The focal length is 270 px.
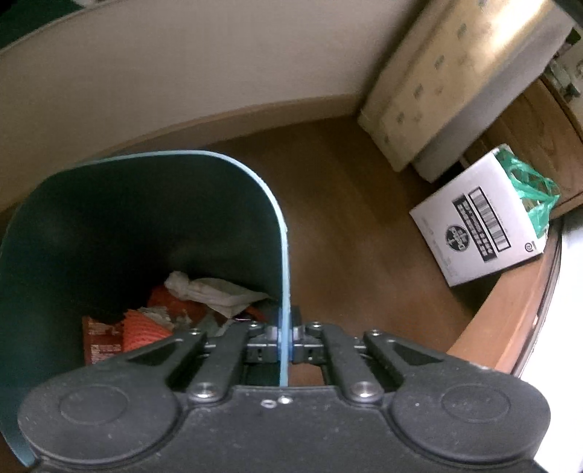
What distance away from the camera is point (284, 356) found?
0.299ft

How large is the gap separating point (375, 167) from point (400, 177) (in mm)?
76

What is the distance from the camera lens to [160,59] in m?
0.263

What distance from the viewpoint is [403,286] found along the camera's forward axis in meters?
0.502

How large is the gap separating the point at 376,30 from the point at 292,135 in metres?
0.300

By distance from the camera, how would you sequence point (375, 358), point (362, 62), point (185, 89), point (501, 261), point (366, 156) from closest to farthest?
point (375, 358) < point (185, 89) < point (501, 261) < point (362, 62) < point (366, 156)

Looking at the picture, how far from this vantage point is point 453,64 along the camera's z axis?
325 mm

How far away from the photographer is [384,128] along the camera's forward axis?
0.559m

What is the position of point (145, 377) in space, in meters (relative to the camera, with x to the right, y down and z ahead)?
(-0.036, 0.034, 0.054)

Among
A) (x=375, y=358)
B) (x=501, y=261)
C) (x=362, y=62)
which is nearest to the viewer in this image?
(x=375, y=358)

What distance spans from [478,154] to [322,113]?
0.389 m

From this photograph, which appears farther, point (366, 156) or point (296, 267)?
point (366, 156)

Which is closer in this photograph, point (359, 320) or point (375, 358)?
point (375, 358)

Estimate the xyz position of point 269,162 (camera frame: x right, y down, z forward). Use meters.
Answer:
(-0.035, -0.162, 0.515)

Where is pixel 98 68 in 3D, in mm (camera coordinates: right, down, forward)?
(-236, -220, 215)

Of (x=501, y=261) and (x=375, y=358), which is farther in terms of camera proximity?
(x=501, y=261)

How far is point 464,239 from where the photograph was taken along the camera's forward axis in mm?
463

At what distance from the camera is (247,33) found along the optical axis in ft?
0.951

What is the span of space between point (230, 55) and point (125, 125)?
0.196 m

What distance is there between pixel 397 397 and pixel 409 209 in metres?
0.602

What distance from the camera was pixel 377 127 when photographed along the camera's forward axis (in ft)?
1.895

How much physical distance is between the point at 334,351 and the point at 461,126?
1.968 feet

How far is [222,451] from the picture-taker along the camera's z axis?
0.035m
